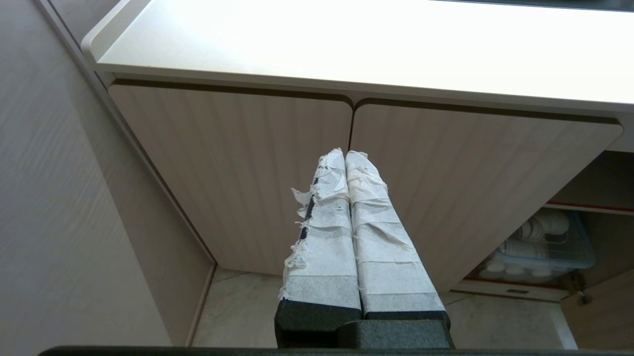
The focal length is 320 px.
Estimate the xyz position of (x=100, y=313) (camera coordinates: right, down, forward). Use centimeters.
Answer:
(-44.7, 27.5, 66.1)

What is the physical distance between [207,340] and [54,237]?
746 millimetres

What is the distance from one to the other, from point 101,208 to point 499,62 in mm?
763

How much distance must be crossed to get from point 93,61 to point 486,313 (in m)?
1.367

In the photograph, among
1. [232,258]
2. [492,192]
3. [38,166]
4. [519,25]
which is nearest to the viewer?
[38,166]

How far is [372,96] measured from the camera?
0.506 m

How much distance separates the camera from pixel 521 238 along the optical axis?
1048 millimetres

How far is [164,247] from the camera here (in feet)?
2.907

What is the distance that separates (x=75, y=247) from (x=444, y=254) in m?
0.868

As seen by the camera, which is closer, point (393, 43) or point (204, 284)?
point (393, 43)

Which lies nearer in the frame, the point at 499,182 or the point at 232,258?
the point at 499,182

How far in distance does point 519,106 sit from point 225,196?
2.071 feet

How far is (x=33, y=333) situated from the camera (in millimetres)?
516

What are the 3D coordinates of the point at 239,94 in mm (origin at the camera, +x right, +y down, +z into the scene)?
(-123, -138, 515)

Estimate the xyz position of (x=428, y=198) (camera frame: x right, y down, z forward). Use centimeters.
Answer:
(24.2, 3.7, 69.7)

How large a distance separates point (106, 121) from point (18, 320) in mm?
356

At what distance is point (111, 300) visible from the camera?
0.691m

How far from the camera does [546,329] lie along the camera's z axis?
45.26 inches

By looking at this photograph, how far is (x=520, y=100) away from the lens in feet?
1.531

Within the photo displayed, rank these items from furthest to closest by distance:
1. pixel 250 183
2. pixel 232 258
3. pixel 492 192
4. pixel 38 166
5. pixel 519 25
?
pixel 232 258, pixel 250 183, pixel 492 192, pixel 519 25, pixel 38 166

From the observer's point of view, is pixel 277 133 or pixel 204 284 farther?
pixel 204 284

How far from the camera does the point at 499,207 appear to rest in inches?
27.17

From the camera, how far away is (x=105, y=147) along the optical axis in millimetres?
626
